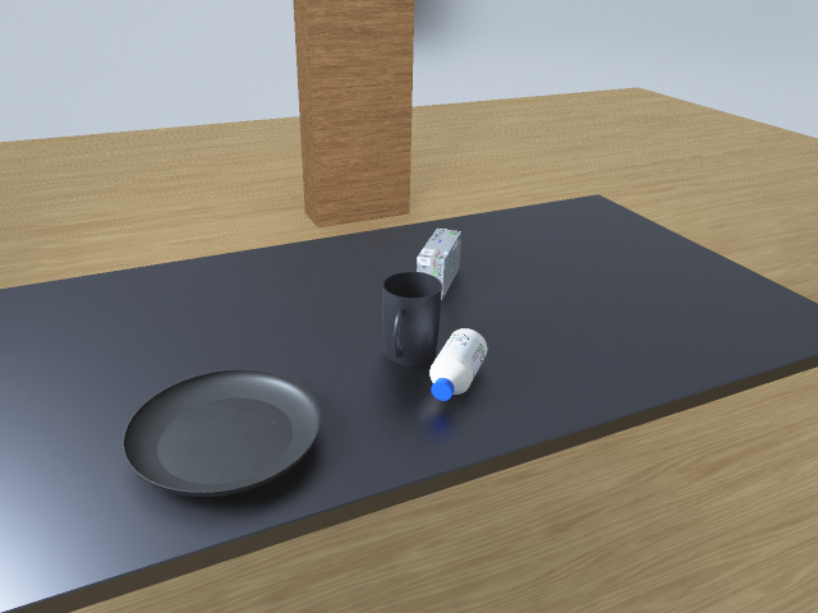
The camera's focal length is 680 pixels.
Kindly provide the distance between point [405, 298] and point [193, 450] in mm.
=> 355
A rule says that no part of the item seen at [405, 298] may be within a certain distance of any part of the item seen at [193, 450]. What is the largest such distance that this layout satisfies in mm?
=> 141
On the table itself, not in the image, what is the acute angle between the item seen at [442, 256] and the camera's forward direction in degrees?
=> 16
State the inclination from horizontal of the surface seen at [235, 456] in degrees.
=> 0
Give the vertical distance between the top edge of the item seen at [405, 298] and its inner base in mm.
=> 116
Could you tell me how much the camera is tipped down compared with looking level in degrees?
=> 29
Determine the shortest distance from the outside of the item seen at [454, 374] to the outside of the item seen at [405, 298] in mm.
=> 19
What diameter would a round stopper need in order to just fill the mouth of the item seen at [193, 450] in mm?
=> 242
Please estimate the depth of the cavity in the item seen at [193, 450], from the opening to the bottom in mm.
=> 24
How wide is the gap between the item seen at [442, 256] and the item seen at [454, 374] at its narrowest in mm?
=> 189
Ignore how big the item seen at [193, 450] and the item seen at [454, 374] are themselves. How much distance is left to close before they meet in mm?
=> 156
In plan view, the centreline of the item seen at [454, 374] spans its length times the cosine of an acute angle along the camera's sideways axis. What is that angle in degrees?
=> 69
